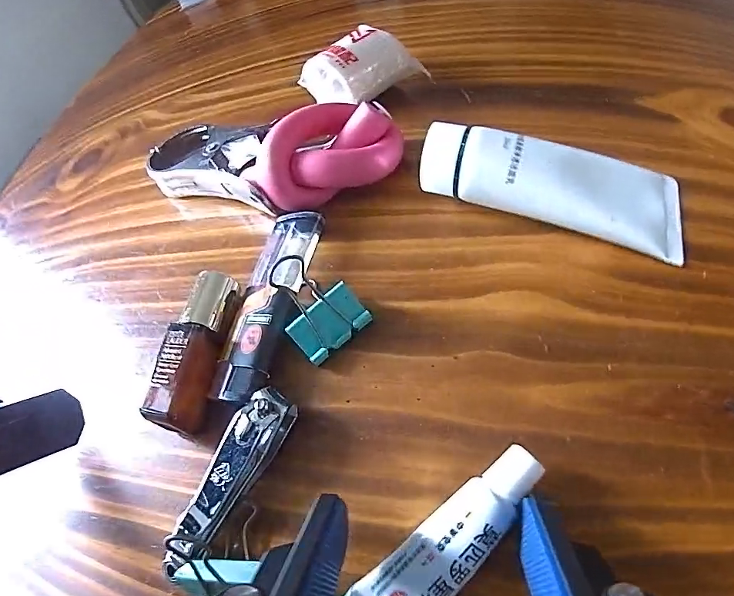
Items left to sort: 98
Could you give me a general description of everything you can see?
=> I see a number of small household items spread over a table, including two white tubes, a pink knotted object, a small brown bottle with a gold cap, teal binder clips and a nail clipper. There is also a white wrapped roll with red print at the back. Bright light is glaring on the left side, and my gripper's blue-lined fingers show at the bottom.
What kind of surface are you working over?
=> I'm working over a shiny brown wooden table with a visible grain.
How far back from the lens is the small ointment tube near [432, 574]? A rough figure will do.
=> Roughly 97 millimeters from the viewpoint.
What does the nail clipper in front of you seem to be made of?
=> Shiny metal
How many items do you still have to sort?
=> I still have 98 items to sort.
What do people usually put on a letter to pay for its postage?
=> A stamp
